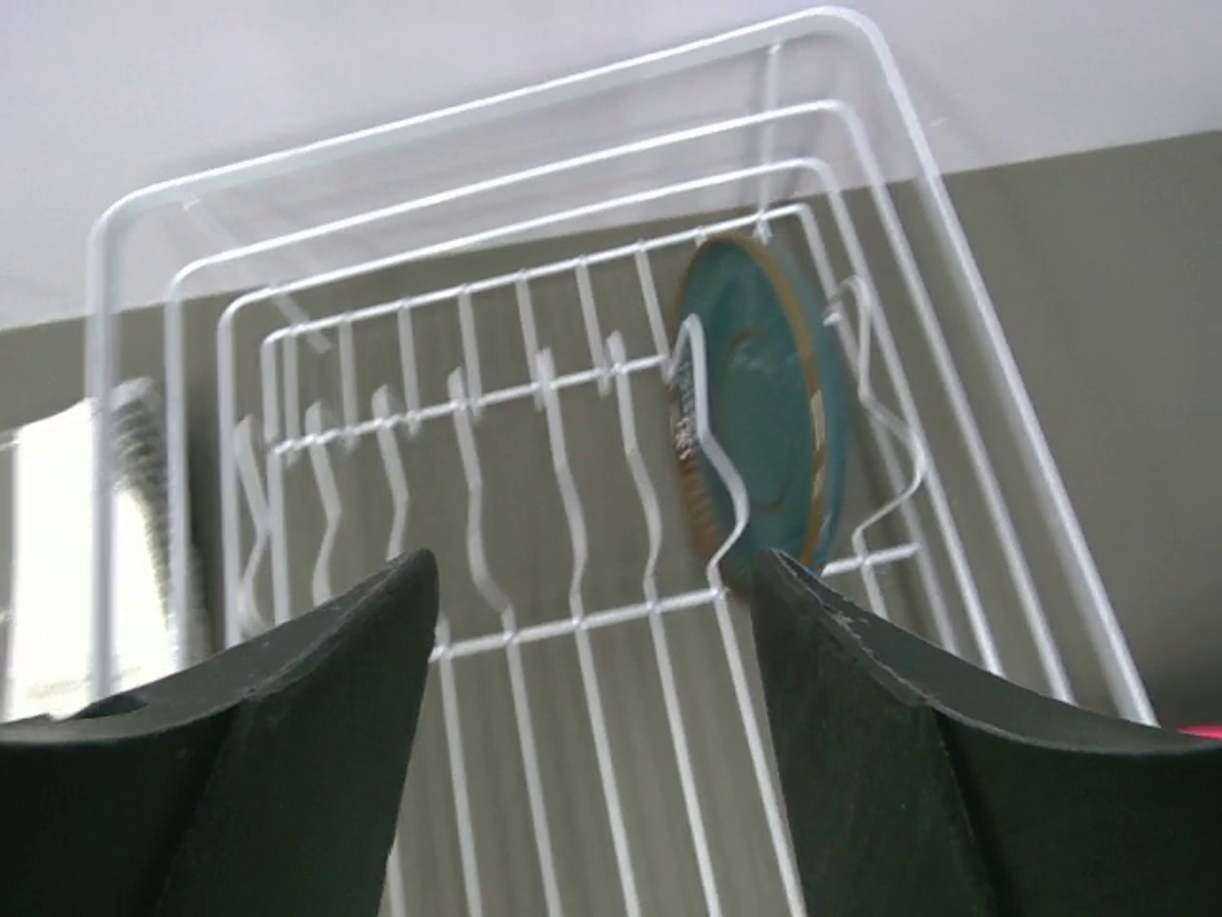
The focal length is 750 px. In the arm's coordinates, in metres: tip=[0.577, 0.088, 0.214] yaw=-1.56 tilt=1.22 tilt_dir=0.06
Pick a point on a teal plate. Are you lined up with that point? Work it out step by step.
Teal plate: at (778, 392)
Going straight down, the gripper lands at: (654, 656)
Error right in the image ≈ 0.049 m
Error up in the image ≈ 0.073 m
Image right, in the arm's axes = (cos(yaw), sin(yaw)) = (cos(-1.56), sin(-1.56)) = (0.011, -1.000)
Image up, in the arm's axes = (-sin(yaw), cos(yaw)) = (1.000, 0.011)
Move = error right × image right + error up × image up = 0.049 × (0.011, -1.000) + 0.073 × (1.000, 0.011) = (0.074, -0.048) m
Goal = tip + move = (0.577, 0.088) + (0.074, -0.048) = (0.651, 0.040) m
Length of the move = √(0.074² + (-0.048)²) = 0.088 m
Lined up (within 0.02 m)? 0.088 ≥ 0.02, so no
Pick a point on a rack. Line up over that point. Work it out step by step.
Rack: at (333, 390)
Going straight down, the gripper lands at: (654, 656)
Error right in the image ≈ -0.160 m
Error up in the image ≈ 0.132 m
Image right, in the arm's axes = (cos(yaw), sin(yaw)) = (cos(-1.56), sin(-1.56)) = (0.011, -1.000)
Image up, in the arm's axes = (-sin(yaw), cos(yaw)) = (1.000, 0.011)
Move = error right × image right + error up × image up = -0.160 × (0.011, -1.000) + 0.132 × (1.000, 0.011) = (0.130, 0.161) m
Goal = tip + move = (0.577, 0.088) + (0.130, 0.161) = (0.707, 0.249) m
Length of the move = √(0.130² + 0.161²) = 0.207 m
Already lined up (within 0.02 m)? 0.207 ≥ 0.02, so no
